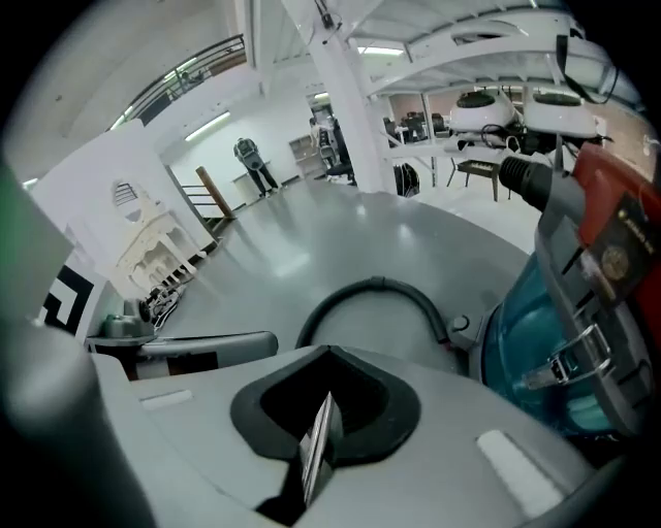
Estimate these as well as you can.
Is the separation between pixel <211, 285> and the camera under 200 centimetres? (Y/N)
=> Y
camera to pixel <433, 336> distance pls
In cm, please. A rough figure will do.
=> 34 centimetres
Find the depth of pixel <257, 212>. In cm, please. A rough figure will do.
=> 232 centimetres
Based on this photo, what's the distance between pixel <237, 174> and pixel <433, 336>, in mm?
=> 4786 millimetres
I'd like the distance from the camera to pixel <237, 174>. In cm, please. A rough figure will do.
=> 334 centimetres
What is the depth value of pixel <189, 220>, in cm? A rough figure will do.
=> 152 centimetres
